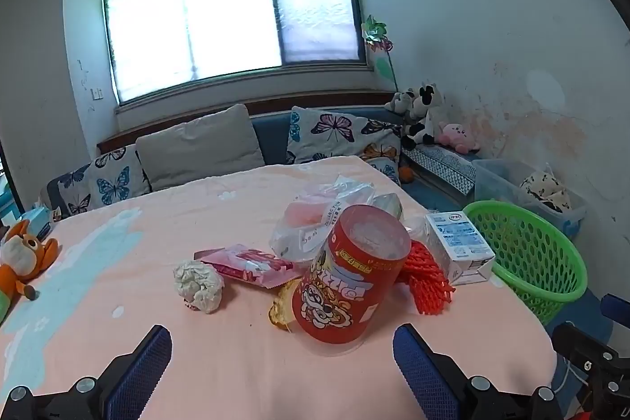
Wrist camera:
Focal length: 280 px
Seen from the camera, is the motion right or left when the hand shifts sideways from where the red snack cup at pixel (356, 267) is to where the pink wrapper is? left
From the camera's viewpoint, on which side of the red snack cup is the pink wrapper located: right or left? left
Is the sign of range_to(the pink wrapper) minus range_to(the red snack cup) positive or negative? positive
